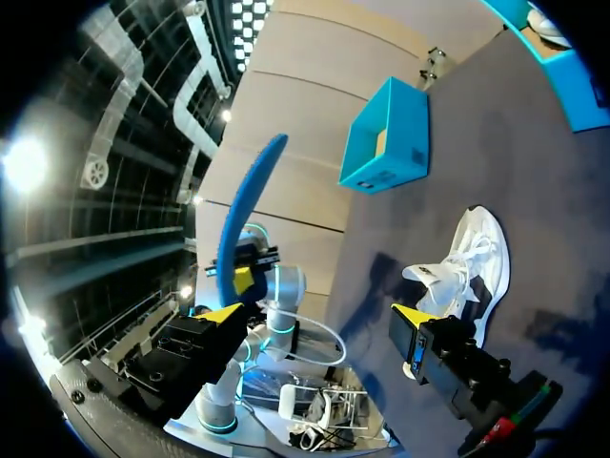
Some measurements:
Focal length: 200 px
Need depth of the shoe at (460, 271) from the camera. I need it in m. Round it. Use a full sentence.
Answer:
In camera coordinates, the shoe at (460, 271) has a depth of 0.2 metres.
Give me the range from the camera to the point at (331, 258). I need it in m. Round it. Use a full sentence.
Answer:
In camera coordinates, the point at (331, 258) has a depth of 1.9 metres.
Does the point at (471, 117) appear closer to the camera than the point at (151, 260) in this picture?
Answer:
yes
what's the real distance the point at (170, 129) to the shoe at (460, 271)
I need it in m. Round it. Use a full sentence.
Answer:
Measured point to point, the point at (170, 129) and the shoe at (460, 271) are 6.2 metres apart.
